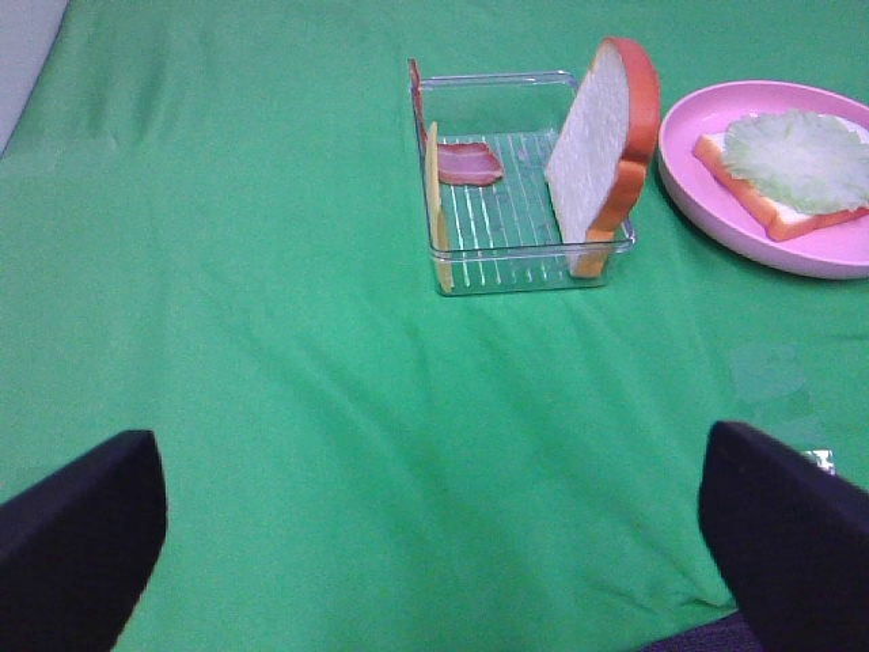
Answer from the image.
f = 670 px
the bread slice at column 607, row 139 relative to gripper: Right 4.4 inches / up 0.6 inches / forward 12.5 inches
